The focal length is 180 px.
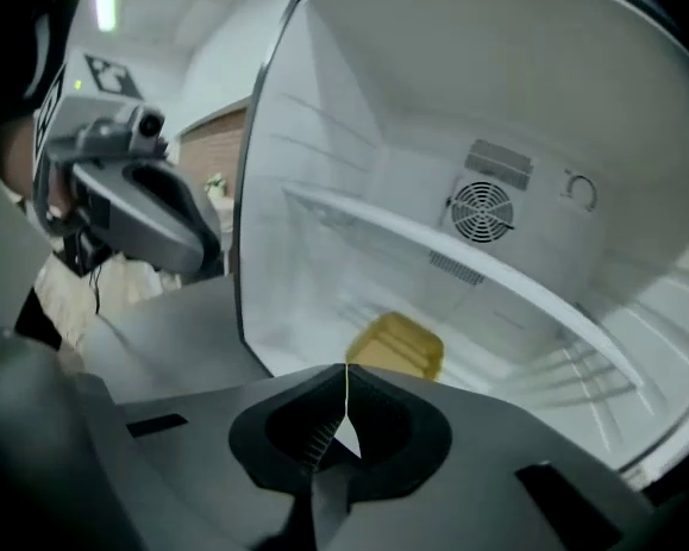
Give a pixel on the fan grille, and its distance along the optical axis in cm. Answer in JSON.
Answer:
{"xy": [484, 210], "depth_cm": 19.6}

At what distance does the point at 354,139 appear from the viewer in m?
0.209

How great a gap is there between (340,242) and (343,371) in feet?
0.730

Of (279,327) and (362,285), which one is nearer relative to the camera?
(279,327)

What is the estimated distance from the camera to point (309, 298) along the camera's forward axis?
0.974ft

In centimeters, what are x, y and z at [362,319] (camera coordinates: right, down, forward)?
(3.6, 8.9, 35.5)

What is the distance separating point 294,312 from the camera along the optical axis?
0.282 m

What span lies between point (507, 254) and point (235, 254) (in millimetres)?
336

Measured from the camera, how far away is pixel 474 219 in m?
0.208

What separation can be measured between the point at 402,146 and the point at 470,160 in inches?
4.23

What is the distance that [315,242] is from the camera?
0.250 m

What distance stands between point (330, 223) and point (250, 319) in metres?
0.175

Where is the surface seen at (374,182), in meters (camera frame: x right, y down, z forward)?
(0.050, -0.158, 0.281)

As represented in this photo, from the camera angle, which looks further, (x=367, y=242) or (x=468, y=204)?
(x=367, y=242)

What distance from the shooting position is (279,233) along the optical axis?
0.199m

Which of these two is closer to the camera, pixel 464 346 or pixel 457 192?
pixel 457 192

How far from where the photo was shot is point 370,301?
35.3 centimetres

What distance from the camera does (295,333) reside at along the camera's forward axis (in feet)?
0.944
